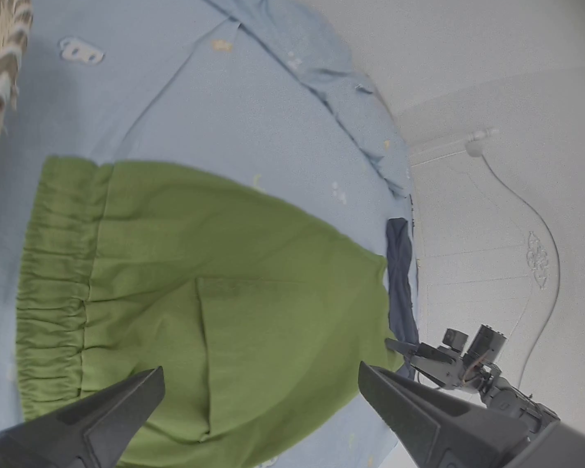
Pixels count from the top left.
- how far away is the surface at (284, 269) from the surface at (262, 320)
- Close to 0.055 m.
- Figure out the depth difference between the surface at (280, 79) and the closer surface at (158, 107)
- 0.179 m farther.
- At what distance from the camera does the surface at (284, 269) appear?
- It's 0.197 m away.
